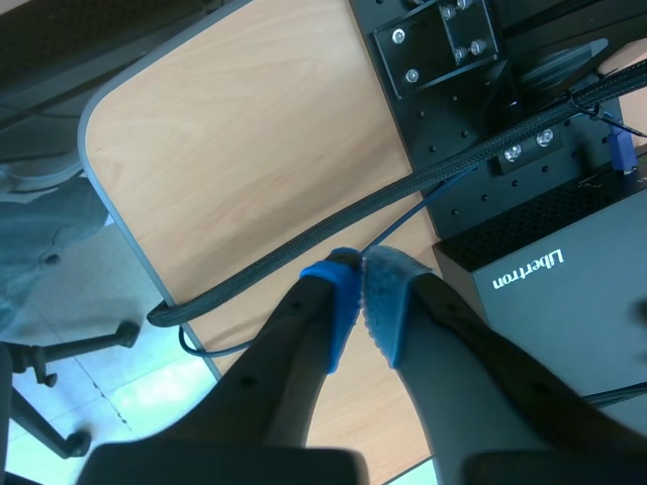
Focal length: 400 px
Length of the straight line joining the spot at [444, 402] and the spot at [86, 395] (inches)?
Just about 53.2 inches.
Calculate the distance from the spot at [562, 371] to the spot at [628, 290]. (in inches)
About 3.3 inches, straight-line.
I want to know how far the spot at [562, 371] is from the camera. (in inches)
It's about 12.9 inches away.
